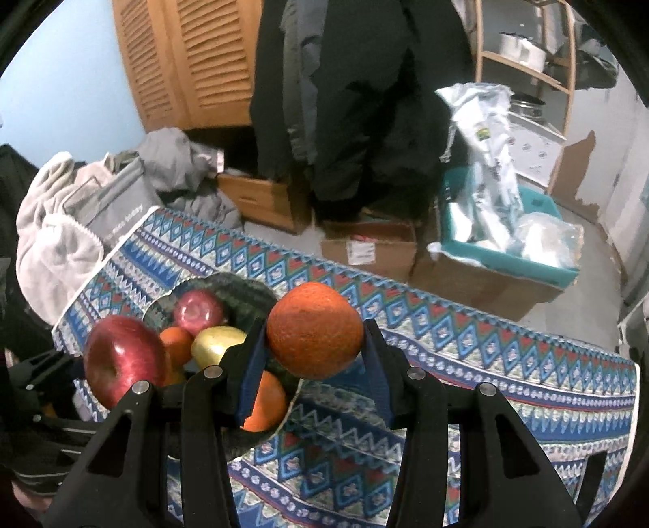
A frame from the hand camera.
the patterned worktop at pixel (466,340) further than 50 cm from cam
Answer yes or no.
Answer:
no
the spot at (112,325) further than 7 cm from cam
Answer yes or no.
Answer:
yes
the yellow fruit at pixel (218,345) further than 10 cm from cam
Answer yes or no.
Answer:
yes
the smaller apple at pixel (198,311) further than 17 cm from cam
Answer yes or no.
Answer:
yes
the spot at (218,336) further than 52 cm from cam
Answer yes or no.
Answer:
no
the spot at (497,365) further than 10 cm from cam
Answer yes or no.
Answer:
yes
